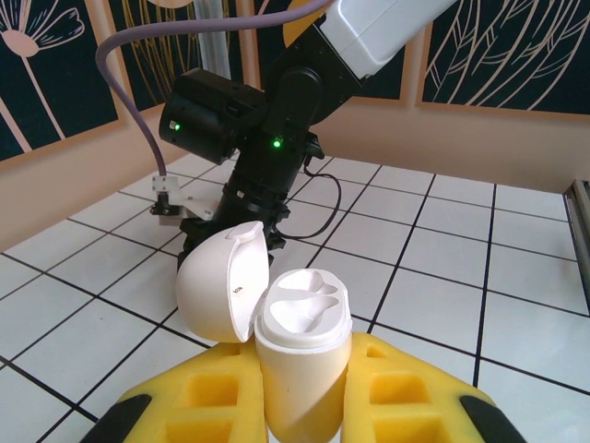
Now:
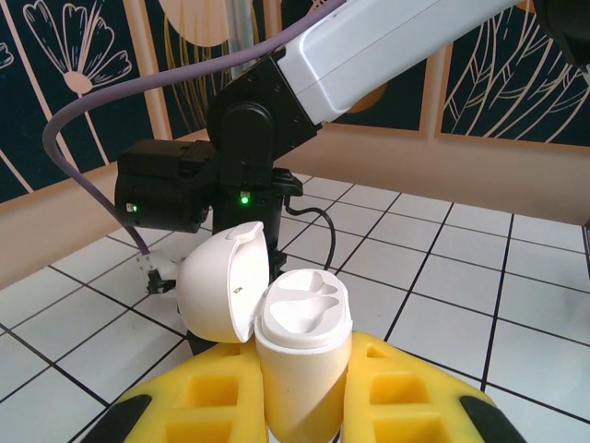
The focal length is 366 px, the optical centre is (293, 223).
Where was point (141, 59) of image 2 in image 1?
[95, 19]
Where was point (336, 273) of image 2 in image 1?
[320, 251]
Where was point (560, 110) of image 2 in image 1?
[544, 75]
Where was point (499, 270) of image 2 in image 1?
[485, 241]
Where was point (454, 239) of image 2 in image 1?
[439, 211]
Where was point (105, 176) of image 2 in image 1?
[63, 152]
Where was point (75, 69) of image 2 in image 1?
[15, 28]
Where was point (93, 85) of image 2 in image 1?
[40, 47]
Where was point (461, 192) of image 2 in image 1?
[442, 163]
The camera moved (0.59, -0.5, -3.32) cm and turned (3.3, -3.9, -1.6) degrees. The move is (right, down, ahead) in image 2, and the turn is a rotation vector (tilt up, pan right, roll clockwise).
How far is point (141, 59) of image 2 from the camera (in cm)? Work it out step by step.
In image 1: (95, 19)
Lens distortion: small
Corrected for the turn = (95, 19) rotated by (-3.3, 3.9, 1.6) degrees = (136, 47)
Disparity in y = 47 - 59 = -12 px
Pixels from centre = 47 - 223 = -176 px
Depth = (focal length * move down - pixels from centre * move ahead) / disparity = (366 * (-0.5) - (-176) * (-3.32)) / (-12) = (-183 - 584.32) / (-12) = -767.32 / (-12) = 63.9 cm
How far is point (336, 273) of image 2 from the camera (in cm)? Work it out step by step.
In image 1: (320, 251)
Lens distortion: small
Corrected for the turn = (320, 251) rotated by (-3.3, 3.9, 1.6) degrees = (344, 274)
Disparity in x = 344 - 336 = 8 px, too small to triangulate
Estimated depth ≈ 51.0 cm
